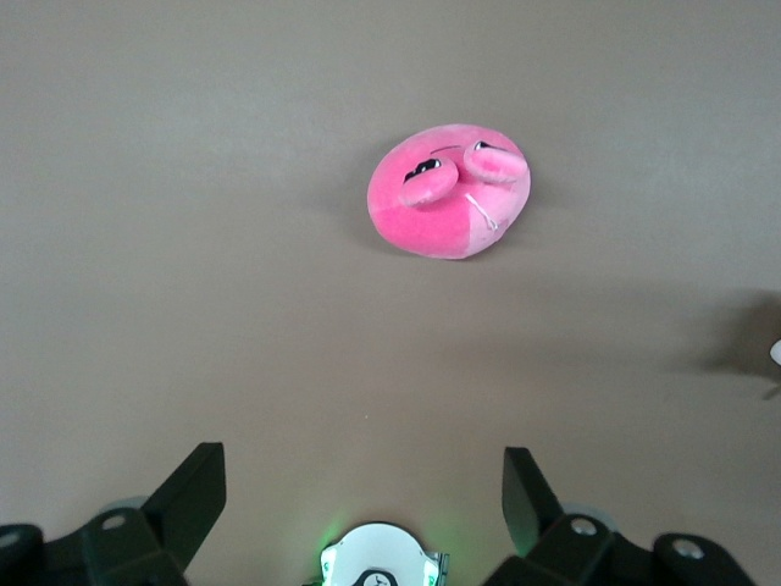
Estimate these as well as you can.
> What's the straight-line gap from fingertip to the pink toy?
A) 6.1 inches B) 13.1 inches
B) 13.1 inches
